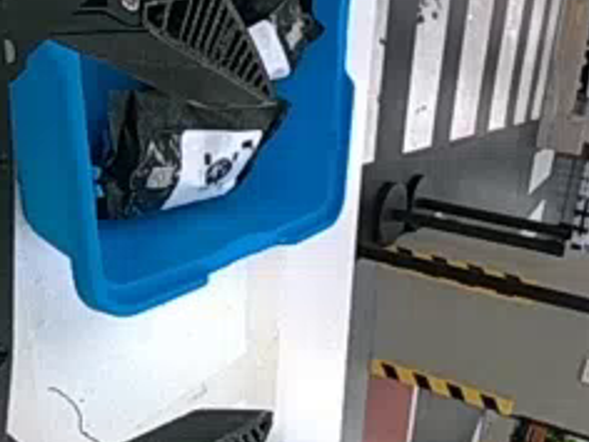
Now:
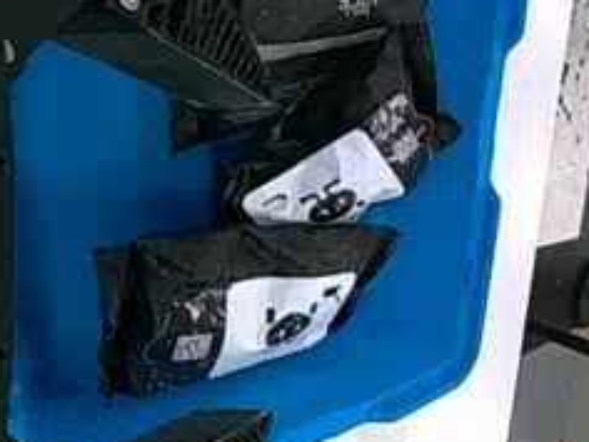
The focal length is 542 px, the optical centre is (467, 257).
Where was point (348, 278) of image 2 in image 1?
[256, 135]
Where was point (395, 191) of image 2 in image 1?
[284, 70]
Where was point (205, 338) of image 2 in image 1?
[169, 171]
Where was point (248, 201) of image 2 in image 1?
hidden
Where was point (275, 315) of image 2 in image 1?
[211, 159]
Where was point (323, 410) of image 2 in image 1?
[249, 232]
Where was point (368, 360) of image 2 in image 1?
[265, 207]
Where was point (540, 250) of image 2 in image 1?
hidden
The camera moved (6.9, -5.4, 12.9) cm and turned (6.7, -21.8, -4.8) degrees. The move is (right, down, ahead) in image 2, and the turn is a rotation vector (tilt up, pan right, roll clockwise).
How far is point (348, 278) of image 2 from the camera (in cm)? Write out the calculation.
In image 1: (256, 135)
Lens distortion: small
Without the rotation = (256, 135) rotated by (-6.7, 21.8, 4.8) degrees = (481, 199)
Parallax in x = 481 - 348 = 133 px
Pixels from centre = 481 - 467 = 14 px
Depth = (focal length * move right - pixels from centre * move ahead) / parallax = (542 * 6.9 - 14 * 12.9) / 133 = (3739.8 - 180.6) / 133 = 3559.2 / 133 = 26.8 cm
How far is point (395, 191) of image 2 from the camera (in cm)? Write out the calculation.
In image 1: (284, 70)
Lens distortion: small
Without the rotation = (284, 70) rotated by (-6.7, 21.8, 4.8) degrees = (511, 141)
Parallax in x = 511 - 395 = 116 px
Pixels from centre = 511 - 467 = 44 px
Depth = (focal length * move right - pixels from centre * move ahead) / parallax = (542 * 6.9 - 44 * 12.9) / 116 = (3739.8 - 567.6) / 116 = 3172.2 / 116 = 27.3 cm
